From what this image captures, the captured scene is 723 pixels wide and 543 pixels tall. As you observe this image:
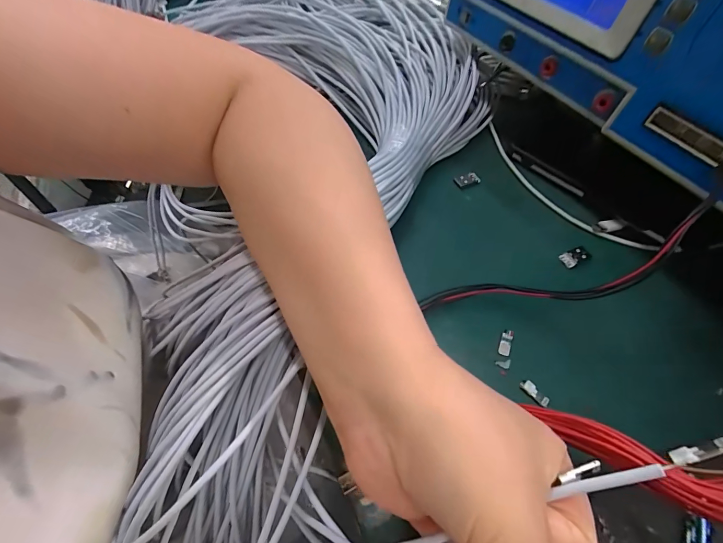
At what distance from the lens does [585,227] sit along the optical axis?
0.277 meters

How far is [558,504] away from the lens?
0.128 m

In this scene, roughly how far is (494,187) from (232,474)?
28.5cm

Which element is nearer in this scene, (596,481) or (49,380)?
(596,481)

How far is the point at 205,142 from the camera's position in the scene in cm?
19.7

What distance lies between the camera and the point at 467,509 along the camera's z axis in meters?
0.107

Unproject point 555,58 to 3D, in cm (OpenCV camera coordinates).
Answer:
(13.8, -15.1, 25.4)

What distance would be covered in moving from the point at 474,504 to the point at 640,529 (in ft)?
0.429

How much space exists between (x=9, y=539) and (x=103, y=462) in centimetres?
4.3

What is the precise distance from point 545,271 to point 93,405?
301mm

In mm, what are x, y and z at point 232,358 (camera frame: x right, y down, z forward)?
(-72, 48, 197)

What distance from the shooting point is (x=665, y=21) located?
19.7 centimetres

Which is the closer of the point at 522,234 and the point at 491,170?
the point at 522,234

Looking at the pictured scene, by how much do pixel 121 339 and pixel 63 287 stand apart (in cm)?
4.6

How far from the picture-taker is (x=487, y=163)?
322mm

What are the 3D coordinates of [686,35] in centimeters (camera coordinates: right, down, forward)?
(17.4, -12.6, 19.0)

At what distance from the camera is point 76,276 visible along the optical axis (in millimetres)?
217

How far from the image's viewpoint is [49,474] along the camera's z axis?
18.8 centimetres

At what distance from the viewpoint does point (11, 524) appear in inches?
6.80

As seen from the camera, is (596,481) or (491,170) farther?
(491,170)

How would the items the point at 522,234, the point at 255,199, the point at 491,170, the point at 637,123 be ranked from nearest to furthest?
the point at 255,199, the point at 637,123, the point at 522,234, the point at 491,170

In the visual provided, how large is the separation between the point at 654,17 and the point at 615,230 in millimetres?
137

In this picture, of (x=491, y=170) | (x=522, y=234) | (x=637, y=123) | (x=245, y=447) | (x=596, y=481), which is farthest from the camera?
(x=491, y=170)
